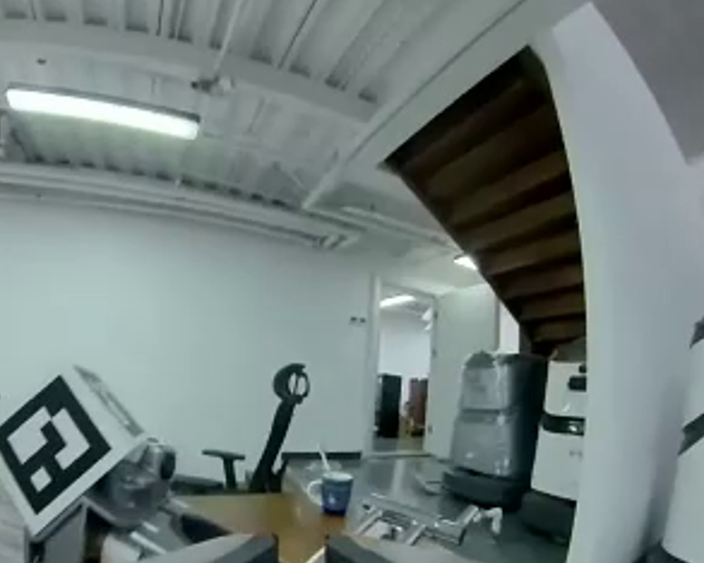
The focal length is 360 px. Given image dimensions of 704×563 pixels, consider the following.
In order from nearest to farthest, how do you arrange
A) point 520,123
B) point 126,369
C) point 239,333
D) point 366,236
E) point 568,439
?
point 568,439 < point 520,123 < point 126,369 < point 239,333 < point 366,236

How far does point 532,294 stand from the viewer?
2.86 metres

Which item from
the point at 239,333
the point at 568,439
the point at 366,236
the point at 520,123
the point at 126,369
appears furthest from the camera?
the point at 366,236

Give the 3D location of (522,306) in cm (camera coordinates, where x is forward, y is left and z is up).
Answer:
(311.7, -150.8, -18.8)

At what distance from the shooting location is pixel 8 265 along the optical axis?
2178mm

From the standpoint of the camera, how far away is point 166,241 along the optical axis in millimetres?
3000

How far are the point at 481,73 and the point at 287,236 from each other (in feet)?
7.62

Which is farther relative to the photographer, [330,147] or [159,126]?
[330,147]

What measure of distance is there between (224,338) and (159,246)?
100.6 cm

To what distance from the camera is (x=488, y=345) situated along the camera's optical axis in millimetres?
3554

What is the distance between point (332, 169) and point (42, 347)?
2654mm

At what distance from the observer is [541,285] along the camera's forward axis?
2766 millimetres

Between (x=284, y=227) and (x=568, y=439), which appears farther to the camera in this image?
(x=284, y=227)

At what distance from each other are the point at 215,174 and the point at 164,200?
559 millimetres

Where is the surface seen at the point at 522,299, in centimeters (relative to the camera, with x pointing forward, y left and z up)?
(305.7, -147.5, -12.3)

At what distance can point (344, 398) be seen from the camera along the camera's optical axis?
3.57 meters

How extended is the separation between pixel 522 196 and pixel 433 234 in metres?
1.33

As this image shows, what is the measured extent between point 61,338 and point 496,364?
3.28 meters

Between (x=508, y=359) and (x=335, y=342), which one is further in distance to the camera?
(x=335, y=342)

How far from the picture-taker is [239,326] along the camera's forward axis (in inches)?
124.51

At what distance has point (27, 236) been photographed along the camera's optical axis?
232.3cm

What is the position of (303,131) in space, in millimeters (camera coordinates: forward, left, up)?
(2695, 340, 1139)

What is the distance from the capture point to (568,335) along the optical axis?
2.92 meters
